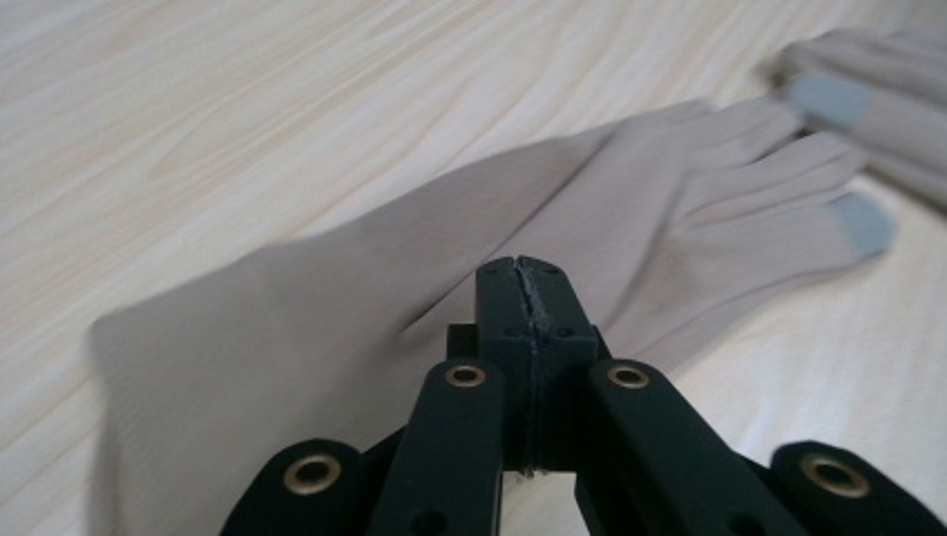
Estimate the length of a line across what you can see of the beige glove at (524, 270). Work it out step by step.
Actual span ≈ 26.0 cm
Endpoints: (103, 448), (826, 143)
Span in the image = √((826 − 103)² + (448 − 143)²) = 785 px
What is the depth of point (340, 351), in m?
0.139
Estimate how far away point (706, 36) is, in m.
0.218
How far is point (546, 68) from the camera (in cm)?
20.0
